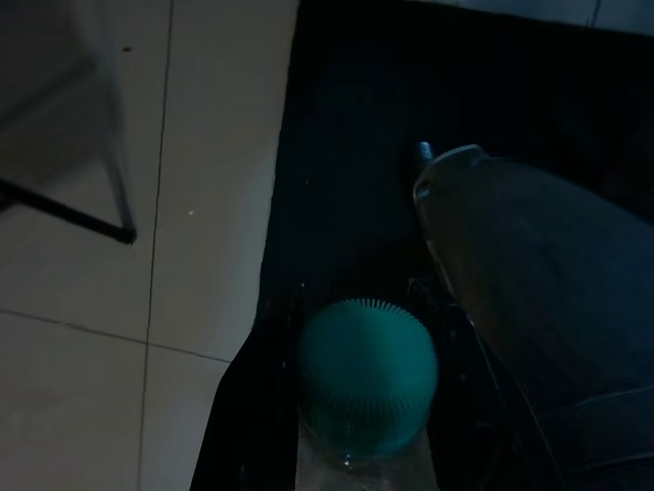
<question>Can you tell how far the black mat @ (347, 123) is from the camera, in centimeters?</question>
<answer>Its depth is about 59.9 cm.</answer>
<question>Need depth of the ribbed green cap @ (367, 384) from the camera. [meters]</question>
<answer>It's roughly 0.068 m from the lens.</answer>
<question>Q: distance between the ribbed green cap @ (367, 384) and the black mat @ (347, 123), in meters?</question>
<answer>My estimate is 0.569 m.</answer>
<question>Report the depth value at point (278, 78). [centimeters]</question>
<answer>The camera is 59.4 cm from point (278, 78).</answer>
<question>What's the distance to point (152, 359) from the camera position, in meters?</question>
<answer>It's roughly 0.751 m from the lens.</answer>
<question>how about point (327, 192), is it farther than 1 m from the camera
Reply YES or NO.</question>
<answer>NO</answer>
